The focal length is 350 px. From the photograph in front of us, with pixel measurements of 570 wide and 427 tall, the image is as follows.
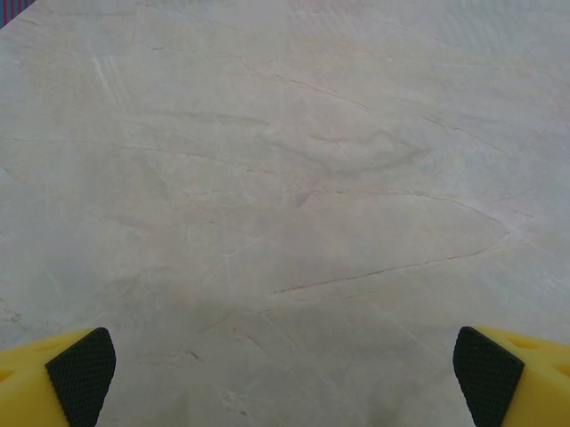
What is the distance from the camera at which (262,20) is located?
29.4 centimetres

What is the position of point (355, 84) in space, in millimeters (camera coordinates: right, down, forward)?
(52, -89, 239)

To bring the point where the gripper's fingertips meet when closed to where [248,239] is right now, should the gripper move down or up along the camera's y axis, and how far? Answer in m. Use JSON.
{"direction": "up", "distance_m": 0.023}

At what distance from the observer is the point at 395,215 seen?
17.4 centimetres

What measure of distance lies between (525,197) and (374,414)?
138 millimetres

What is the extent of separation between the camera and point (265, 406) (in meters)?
0.125

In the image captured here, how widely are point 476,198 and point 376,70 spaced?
0.400 feet

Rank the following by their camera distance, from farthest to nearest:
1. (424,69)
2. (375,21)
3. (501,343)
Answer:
(375,21) > (424,69) > (501,343)

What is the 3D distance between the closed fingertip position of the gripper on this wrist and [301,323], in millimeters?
51

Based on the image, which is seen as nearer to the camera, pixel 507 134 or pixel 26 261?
pixel 26 261

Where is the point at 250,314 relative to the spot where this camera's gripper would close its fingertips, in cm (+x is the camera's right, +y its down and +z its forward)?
(-1.3, 0.6, 5.2)

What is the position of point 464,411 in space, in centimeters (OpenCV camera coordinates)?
(6.6, 7.1, 12.4)

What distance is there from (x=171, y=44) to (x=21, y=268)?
0.647ft

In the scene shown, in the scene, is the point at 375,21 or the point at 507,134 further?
the point at 375,21

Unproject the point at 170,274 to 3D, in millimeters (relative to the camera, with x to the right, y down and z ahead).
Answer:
(-48, 27, 155)

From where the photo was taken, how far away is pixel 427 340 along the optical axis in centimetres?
13.9

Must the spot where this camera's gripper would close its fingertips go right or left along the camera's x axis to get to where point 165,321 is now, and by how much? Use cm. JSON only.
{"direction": "left", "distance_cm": 4.8}

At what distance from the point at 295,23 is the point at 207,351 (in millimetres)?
268

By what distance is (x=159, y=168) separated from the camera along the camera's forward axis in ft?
0.631

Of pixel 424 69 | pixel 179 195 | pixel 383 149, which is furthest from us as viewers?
pixel 424 69

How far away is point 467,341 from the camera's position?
87 mm

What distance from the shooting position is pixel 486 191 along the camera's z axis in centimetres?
18.4

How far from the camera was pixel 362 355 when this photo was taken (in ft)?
0.443

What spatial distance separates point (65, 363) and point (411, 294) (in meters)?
0.128

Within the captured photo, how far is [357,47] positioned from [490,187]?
0.494ft

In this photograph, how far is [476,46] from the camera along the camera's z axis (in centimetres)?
27.1
